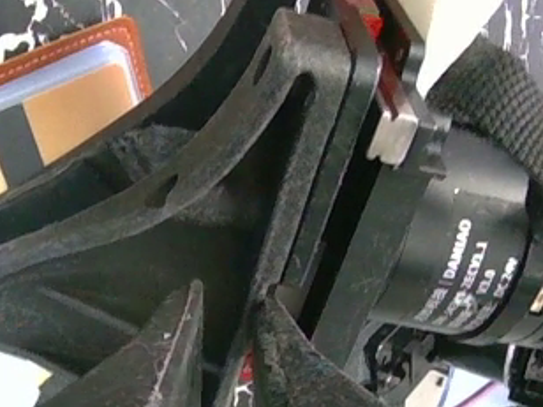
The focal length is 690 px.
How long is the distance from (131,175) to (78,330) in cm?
4.4

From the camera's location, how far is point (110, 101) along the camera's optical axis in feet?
0.717

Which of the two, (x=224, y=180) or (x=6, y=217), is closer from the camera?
(x=224, y=180)

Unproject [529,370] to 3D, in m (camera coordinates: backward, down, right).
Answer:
(-0.446, 0.107, 0.164)

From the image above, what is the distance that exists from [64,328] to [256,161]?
0.220 ft

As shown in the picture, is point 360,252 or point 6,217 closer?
point 360,252

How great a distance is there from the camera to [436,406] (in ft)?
1.826

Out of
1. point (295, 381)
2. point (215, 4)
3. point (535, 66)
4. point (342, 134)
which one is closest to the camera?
point (295, 381)

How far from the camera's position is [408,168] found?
12.5 cm

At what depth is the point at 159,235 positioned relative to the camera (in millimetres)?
147

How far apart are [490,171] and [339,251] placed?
0.128 feet

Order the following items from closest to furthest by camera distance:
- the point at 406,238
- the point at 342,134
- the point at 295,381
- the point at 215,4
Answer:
1. the point at 295,381
2. the point at 342,134
3. the point at 406,238
4. the point at 215,4

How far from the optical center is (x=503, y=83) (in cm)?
14.0

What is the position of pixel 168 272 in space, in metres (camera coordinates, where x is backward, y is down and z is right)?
(-0.152, 0.015, -0.023)

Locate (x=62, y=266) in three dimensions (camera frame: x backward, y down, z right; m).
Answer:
(-0.155, 0.015, -0.048)

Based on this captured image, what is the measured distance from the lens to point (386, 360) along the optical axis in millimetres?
455

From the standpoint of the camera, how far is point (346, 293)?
0.474 ft

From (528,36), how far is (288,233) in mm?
495

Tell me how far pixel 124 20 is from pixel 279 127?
0.120m

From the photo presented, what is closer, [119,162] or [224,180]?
[224,180]

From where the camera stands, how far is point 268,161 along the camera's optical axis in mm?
133

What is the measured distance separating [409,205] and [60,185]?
98mm

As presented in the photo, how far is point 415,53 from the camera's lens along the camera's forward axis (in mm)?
130
